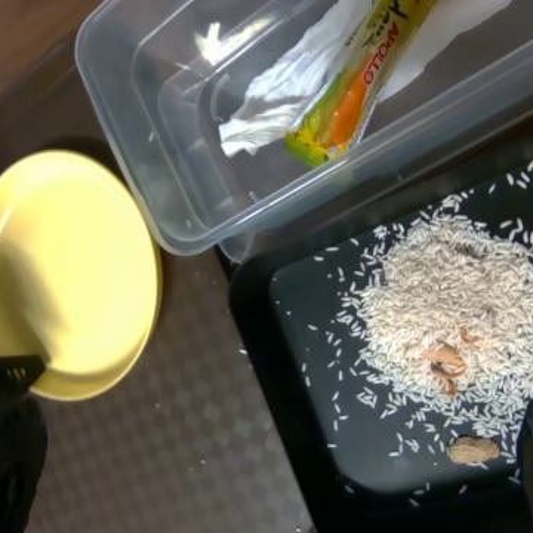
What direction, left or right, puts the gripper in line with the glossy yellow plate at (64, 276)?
Left.
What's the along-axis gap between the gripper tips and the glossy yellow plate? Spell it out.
Ten inches.
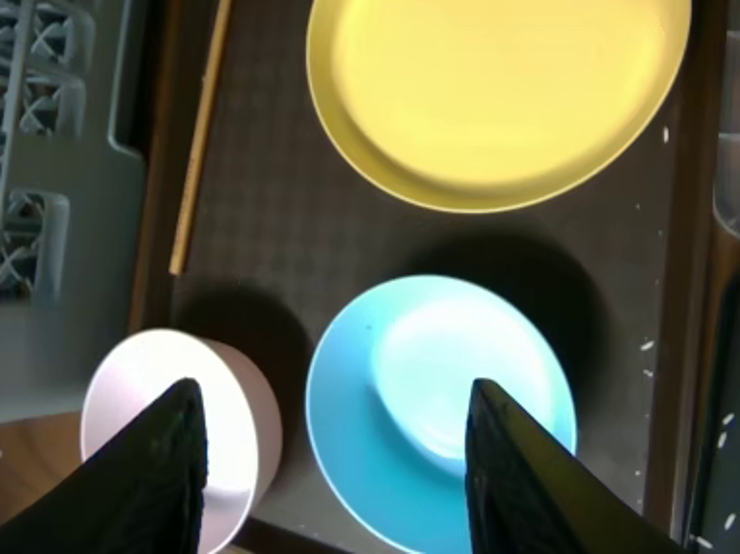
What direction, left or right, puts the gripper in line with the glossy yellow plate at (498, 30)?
Right.
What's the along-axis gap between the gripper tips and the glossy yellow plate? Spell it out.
Ten inches.
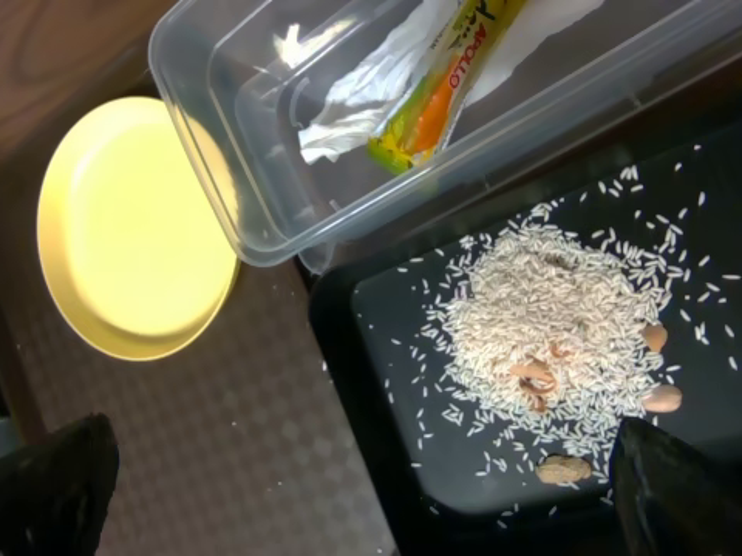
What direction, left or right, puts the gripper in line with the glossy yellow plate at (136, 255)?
Left.
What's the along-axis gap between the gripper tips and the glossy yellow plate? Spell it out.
Eleven inches.
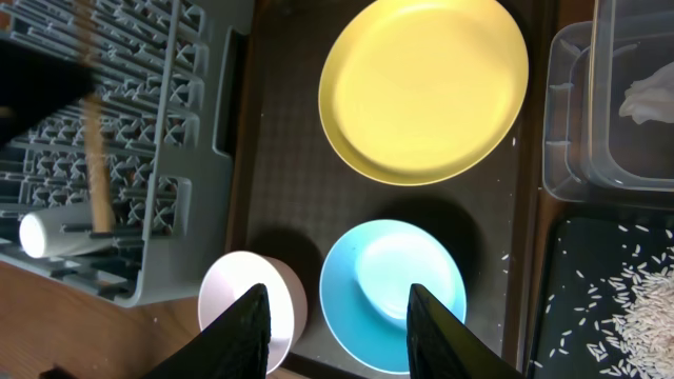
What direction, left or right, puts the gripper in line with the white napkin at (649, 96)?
Right.
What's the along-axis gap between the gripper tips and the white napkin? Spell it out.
Six inches.
